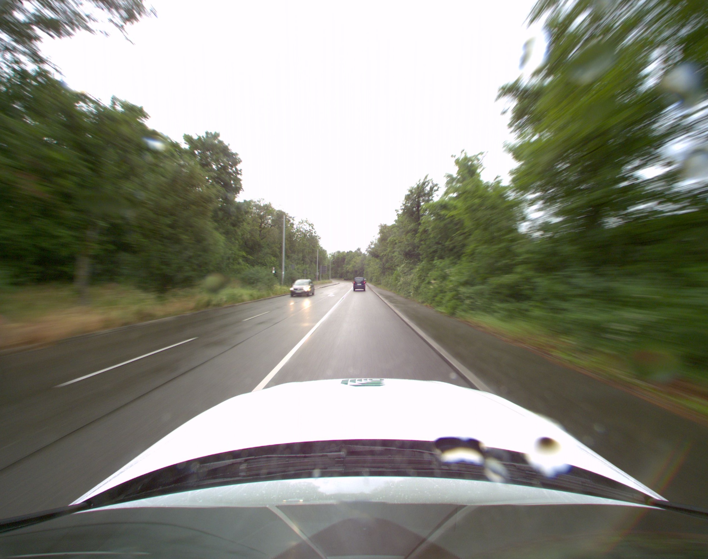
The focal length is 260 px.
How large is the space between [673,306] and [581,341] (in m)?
1.96

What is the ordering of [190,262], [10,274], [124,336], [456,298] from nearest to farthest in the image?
1. [10,274]
2. [124,336]
3. [456,298]
4. [190,262]

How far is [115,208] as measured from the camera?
9.65 metres

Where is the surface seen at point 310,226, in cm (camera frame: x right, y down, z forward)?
(-1289, -1336, 7027)

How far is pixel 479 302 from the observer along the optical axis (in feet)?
28.2

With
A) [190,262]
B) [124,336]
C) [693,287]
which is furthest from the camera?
[190,262]

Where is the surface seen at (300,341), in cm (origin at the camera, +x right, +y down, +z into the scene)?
(-142, 153, 643)

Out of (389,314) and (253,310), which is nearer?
(389,314)

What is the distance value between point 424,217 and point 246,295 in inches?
515

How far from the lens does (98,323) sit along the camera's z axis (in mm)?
7743

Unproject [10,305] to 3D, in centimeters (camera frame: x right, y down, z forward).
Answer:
(-505, 39, 384)

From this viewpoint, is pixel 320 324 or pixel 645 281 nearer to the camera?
pixel 645 281

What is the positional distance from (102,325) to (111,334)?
0.36 m

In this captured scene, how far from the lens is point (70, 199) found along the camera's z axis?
26.2ft

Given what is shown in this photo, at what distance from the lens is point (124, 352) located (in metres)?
5.64

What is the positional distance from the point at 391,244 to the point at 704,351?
35.4 m

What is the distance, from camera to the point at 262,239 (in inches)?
2144

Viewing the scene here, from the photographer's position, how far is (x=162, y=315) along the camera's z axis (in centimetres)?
1020

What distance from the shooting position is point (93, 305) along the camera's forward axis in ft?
29.4

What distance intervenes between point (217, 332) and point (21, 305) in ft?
13.5

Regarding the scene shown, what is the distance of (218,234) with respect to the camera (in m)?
13.8

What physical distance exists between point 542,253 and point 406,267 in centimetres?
1787
